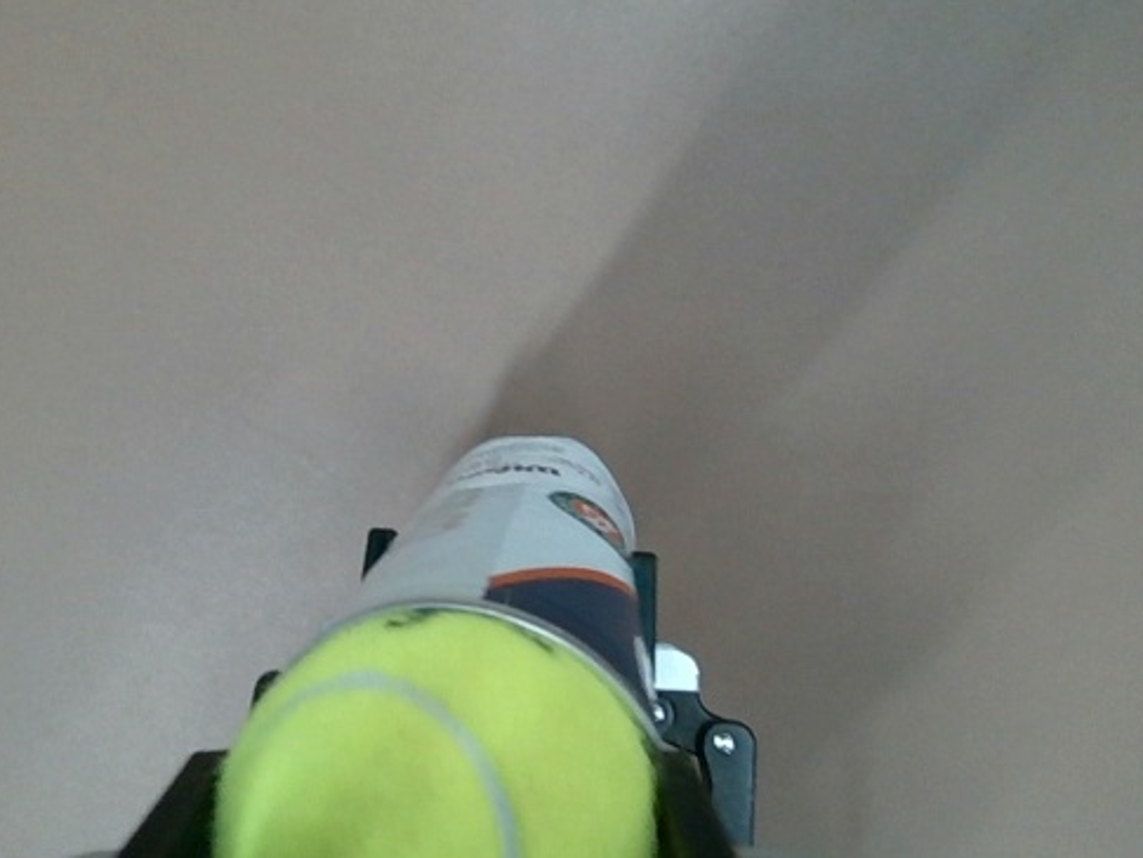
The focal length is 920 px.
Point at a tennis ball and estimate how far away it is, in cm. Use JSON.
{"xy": [434, 840], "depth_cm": 11.2}
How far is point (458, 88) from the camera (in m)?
0.318
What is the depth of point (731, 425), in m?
0.345
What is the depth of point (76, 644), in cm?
39.7
